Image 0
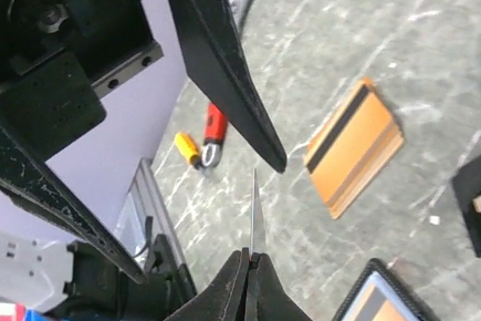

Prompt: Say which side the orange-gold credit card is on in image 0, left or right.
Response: right

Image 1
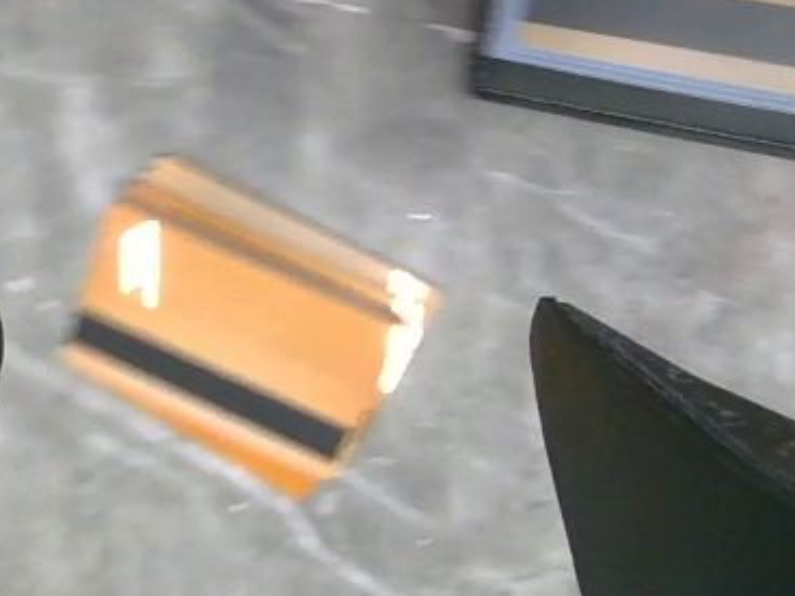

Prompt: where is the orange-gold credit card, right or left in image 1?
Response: left

